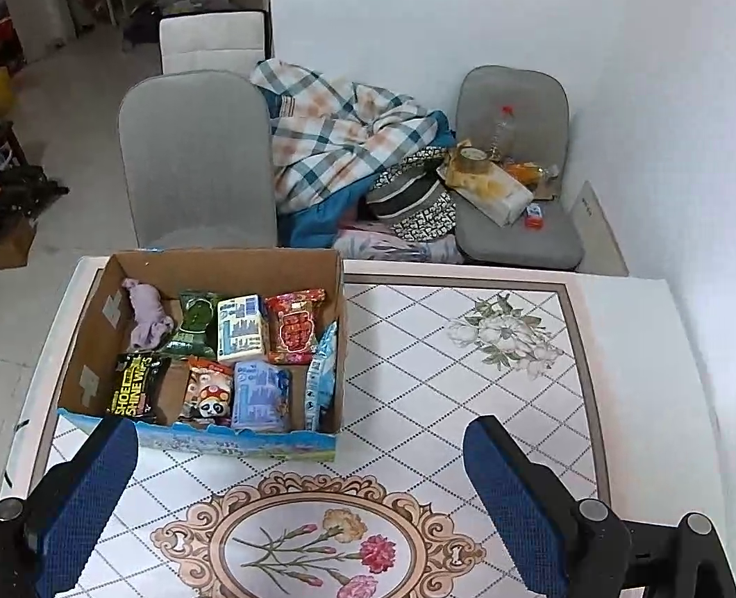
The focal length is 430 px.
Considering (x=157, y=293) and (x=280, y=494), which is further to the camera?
(x=157, y=293)

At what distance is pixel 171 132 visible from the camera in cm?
85.3

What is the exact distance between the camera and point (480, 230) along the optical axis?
45.50 inches

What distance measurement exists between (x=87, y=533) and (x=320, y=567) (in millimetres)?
434

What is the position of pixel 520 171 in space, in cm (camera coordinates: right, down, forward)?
(47.9, -38.6, 122.2)

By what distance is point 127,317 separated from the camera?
22.08 inches

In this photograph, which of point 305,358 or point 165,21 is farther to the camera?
point 165,21

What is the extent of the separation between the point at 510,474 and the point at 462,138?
4.191 feet

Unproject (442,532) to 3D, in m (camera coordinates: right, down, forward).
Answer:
(0.099, 0.278, 0.458)

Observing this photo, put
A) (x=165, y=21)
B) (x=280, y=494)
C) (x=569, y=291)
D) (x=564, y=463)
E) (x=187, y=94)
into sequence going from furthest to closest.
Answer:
1. (x=165, y=21)
2. (x=187, y=94)
3. (x=569, y=291)
4. (x=564, y=463)
5. (x=280, y=494)

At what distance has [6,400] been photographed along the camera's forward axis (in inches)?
43.38

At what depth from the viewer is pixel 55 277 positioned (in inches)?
56.35

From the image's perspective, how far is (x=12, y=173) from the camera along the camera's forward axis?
141.1 centimetres

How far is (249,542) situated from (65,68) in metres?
4.090

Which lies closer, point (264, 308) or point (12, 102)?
point (264, 308)

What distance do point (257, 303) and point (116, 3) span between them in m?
4.491

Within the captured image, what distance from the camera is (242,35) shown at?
1.156 metres

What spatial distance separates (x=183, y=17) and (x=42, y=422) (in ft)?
4.233

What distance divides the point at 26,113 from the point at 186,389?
3.229m

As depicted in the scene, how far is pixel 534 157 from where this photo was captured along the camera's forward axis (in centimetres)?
123.2

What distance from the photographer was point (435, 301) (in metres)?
0.649

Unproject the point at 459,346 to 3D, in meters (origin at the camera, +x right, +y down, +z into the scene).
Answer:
(0.133, 0.068, 0.608)

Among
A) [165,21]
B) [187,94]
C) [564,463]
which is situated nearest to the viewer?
[564,463]
